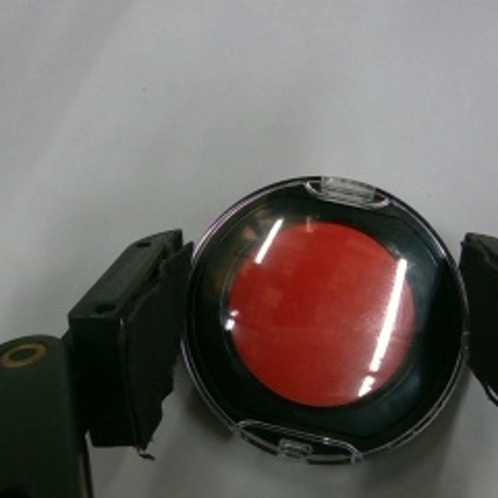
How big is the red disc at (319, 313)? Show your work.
Real size ≈ 4.0 cm
Edge pixels: (239, 273), (406, 356)
Apparent size = √((406 - 239)² + (356 - 273)²) = 186 px
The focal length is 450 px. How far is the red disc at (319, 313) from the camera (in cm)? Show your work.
Distance from the camera = focal length × real size / apparent size = 450 × 4.0 / 186 = 9.7 cm
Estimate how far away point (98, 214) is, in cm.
11.2
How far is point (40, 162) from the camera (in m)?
0.116
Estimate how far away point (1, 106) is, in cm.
12.1
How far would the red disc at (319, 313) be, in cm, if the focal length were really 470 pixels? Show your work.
Distance from the camera = focal length × real size / apparent size = 470 × 4.0 / 186 = 10.1 cm
